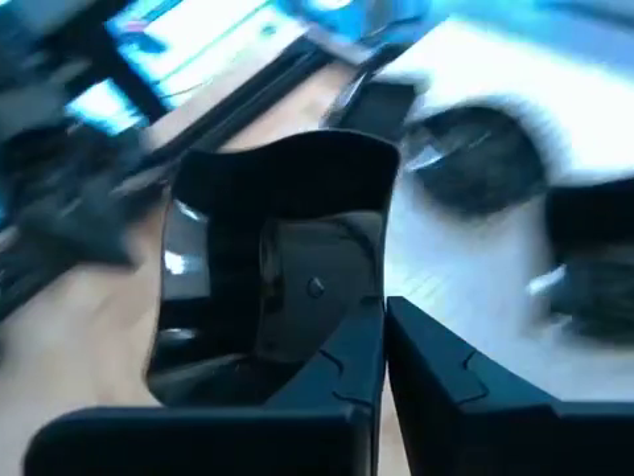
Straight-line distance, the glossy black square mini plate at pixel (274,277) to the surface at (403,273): 14.0cm.
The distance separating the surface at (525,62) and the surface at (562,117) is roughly 6.3cm.
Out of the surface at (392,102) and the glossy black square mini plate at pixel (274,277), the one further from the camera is the surface at (392,102).
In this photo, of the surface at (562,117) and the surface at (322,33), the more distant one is the surface at (322,33).
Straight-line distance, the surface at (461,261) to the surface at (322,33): 57.7cm.
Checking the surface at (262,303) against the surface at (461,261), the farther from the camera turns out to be the surface at (461,261).
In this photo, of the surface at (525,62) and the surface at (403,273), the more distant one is the surface at (525,62).
